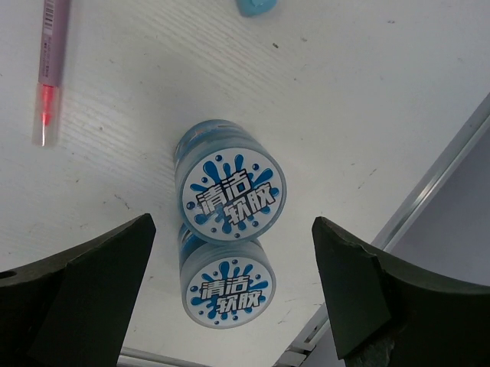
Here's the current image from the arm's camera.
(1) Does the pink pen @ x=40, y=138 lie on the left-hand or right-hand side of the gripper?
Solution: left
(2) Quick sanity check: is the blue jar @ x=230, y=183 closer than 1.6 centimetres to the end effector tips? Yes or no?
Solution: no
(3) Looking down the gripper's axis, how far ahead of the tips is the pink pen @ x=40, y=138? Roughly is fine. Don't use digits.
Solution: seven centimetres
